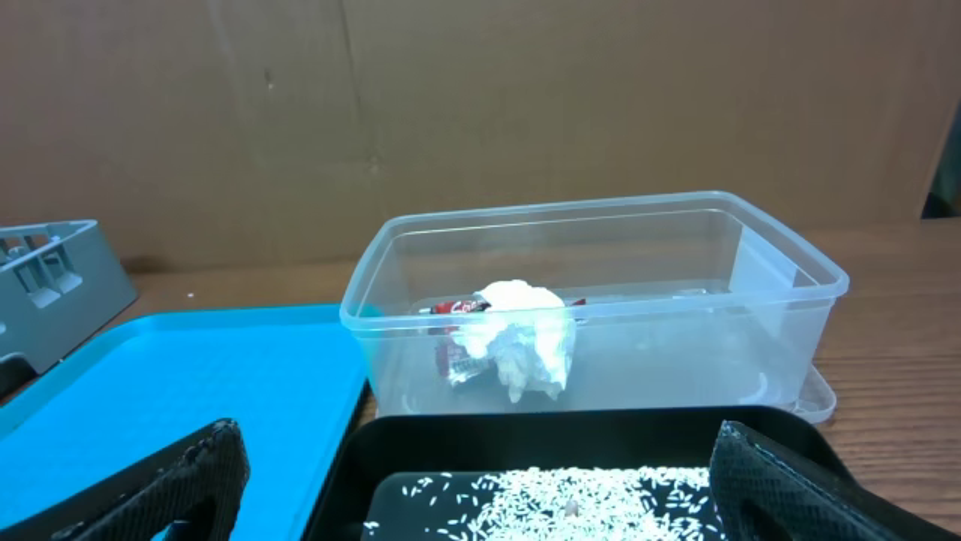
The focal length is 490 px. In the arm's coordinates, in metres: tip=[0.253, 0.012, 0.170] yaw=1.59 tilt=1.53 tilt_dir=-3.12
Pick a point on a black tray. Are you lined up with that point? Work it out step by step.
Black tray: pixel (638, 438)
Spot straight below the gripper: below the image
Gap right in the image ~ 0.084 m
Gap up in the image ~ 0.150 m
Image right, in the arm's axes = (cos(yaw), sin(yaw)) = (cos(1.59), sin(1.59)) = (-0.019, 1.000)
Image up, in the arm's axes = (-sin(yaw), cos(yaw)) = (-1.000, -0.019)
Move = gap right * image right + gap up * image up = 0.084 * (-0.019, 1.000) + 0.150 * (-1.000, -0.019) = (-0.152, 0.081) m
New position = tip + move = (0.253, 0.012) + (-0.152, 0.081) = (0.101, 0.093) m
Length of the move = sqrt((-0.152)**2 + 0.081**2) = 0.172 m
Lined up (within 0.02 m)? 0.172 >= 0.02, so no
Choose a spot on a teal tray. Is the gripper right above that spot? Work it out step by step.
Teal tray: pixel (262, 365)
Spot straight below the gripper: below the image
Gap right in the image ~ -0.216 m
Gap up in the image ~ 0.286 m
Image right, in the arm's axes = (cos(yaw), sin(yaw)) = (cos(1.59), sin(1.59)) = (-0.019, 1.000)
Image up, in the arm's axes = (-sin(yaw), cos(yaw)) = (-1.000, -0.019)
Move = gap right * image right + gap up * image up = -0.216 * (-0.019, 1.000) + 0.286 * (-1.000, -0.019) = (-0.282, -0.221) m
New position = tip + move = (0.253, 0.012) + (-0.282, -0.221) = (-0.029, -0.209) m
Length of the move = sqrt((-0.282)**2 + (-0.221)**2) = 0.358 m
Lined up (within 0.02 m)? 0.358 >= 0.02, so no
